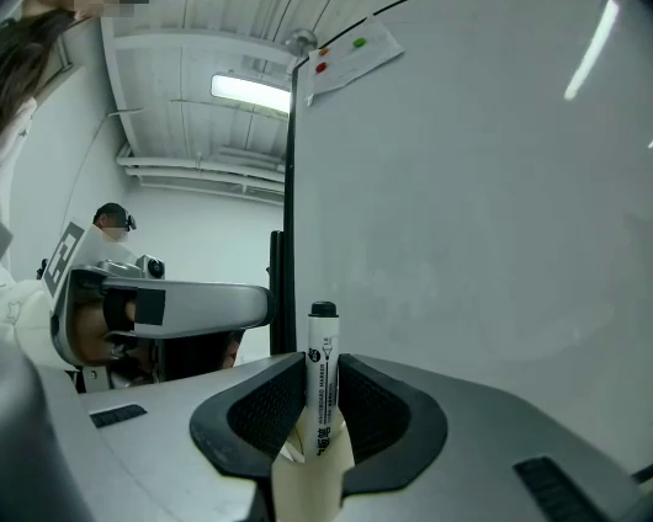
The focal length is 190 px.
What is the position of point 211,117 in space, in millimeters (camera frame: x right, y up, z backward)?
(-1177, 1491, -1444)

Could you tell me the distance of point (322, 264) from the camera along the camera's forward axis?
0.704ft

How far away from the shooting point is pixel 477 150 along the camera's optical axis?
0.127 m

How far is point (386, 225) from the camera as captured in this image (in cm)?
17.4

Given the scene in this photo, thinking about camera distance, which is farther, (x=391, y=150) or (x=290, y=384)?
(x=391, y=150)

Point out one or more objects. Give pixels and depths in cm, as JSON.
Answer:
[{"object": "white marker", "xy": [322, 381], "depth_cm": 9.1}]

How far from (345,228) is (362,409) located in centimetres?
16.7

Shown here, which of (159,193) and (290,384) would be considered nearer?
(290,384)

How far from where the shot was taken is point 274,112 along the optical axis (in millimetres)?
1500

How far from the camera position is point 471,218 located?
0.420 ft

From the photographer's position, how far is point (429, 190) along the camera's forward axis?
0.153 metres

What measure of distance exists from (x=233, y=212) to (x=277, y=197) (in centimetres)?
62.4

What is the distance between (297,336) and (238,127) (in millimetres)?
2280

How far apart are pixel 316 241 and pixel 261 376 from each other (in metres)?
0.172

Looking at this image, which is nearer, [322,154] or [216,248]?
[322,154]

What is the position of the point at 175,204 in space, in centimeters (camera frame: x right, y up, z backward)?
(-186.1, 69.9, -186.1)

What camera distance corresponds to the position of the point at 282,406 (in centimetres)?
7.6

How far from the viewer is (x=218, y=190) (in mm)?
2075
